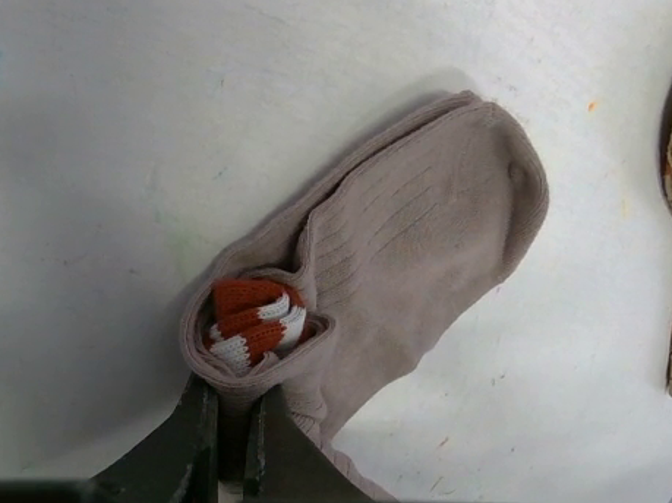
- How far are you from the grey-brown sock seen at (416, 240)? Measure from the fingertips. (Unit: cm) Return JSON.
- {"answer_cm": 7}
